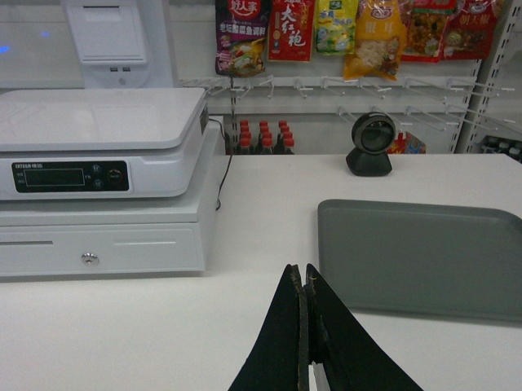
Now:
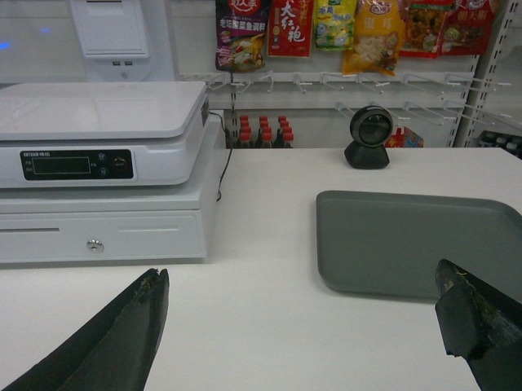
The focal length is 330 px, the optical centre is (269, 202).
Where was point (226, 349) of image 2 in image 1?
[224, 370]
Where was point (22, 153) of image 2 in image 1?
[14, 165]
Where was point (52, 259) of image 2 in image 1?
[46, 272]
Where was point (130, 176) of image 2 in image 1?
[126, 188]
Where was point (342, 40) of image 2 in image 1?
[343, 44]
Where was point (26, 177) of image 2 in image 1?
[18, 190]
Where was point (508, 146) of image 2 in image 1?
[511, 151]
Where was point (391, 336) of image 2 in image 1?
[397, 355]
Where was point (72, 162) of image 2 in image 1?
[66, 174]
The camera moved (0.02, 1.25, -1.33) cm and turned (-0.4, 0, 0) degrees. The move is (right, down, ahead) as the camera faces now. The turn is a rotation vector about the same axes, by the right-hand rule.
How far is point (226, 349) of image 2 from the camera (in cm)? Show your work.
In image 1: (224, 370)
Lens distortion: small
Corrected for the turn = (224, 370) rotated by (0.4, 0, 0) degrees = (224, 367)
Parallax in y = 367 − 349 = 18 px
Pixels from centre = 367 − 202 = 165 px
Depth = (focal length × move down − pixels from centre × move ahead) / parallax = (330 × 1.25 − 165 × (-1.33)) / 18 = (412.5 − (-219.45)) / 18 = 631.95 / 18 = 35.1 cm
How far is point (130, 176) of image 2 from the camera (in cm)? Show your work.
In image 1: (126, 188)
Lens distortion: small
Corrected for the turn = (126, 188) rotated by (0.4, 0, 0) degrees = (126, 186)
Parallax in y = 186 − 176 = 10 px
Pixels from centre = 186 − 202 = -16 px
Depth = (focal length × move down − pixels from centre × move ahead) / parallax = (330 × 1.25 − (-16) × (-1.33)) / 10 = (412.5 − 21.28) / 10 = 391.22 / 10 = 39.1 cm
